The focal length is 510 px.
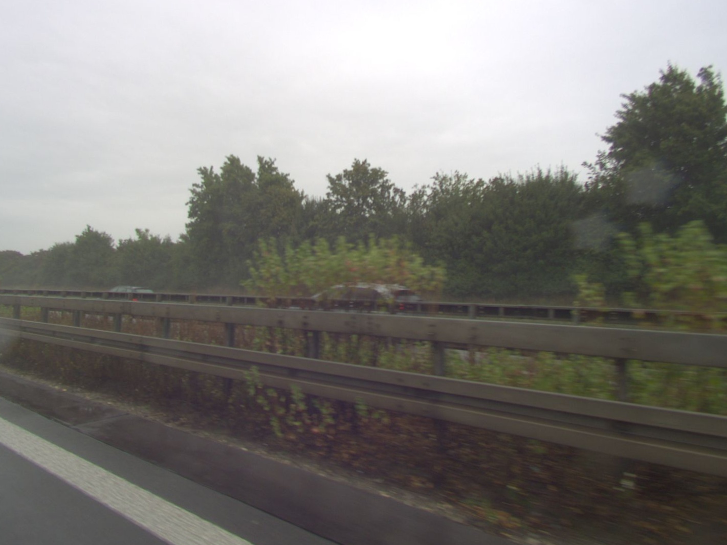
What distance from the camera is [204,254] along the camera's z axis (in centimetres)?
4380

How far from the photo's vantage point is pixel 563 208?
91.9 feet

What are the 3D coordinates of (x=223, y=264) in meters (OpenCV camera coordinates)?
(-12.48, -0.72, 44.41)

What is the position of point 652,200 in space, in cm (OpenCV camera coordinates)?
(1347, -331, 2571)

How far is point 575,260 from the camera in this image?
27.5m

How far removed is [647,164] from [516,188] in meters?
6.59

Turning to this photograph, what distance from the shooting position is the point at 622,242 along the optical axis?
2747cm

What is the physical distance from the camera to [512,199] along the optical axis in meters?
30.0

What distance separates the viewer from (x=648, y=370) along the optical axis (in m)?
3.74

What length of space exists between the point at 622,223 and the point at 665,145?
4495 mm

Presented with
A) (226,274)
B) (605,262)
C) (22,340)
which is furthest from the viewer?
(226,274)

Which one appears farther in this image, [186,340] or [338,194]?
[338,194]

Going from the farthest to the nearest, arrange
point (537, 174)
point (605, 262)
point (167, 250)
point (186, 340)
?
1. point (167, 250)
2. point (537, 174)
3. point (605, 262)
4. point (186, 340)

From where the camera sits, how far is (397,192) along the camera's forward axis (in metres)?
37.6

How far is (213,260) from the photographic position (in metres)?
43.6

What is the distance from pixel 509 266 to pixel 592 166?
6.42m

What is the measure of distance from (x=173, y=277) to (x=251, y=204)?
13.5 metres

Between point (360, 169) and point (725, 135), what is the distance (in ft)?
64.2

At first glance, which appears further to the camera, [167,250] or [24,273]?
[24,273]

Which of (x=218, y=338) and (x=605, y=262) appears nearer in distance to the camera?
(x=218, y=338)

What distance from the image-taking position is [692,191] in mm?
24532

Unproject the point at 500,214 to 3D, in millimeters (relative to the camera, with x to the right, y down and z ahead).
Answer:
(7352, -3065, 28818)

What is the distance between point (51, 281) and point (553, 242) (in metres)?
59.5
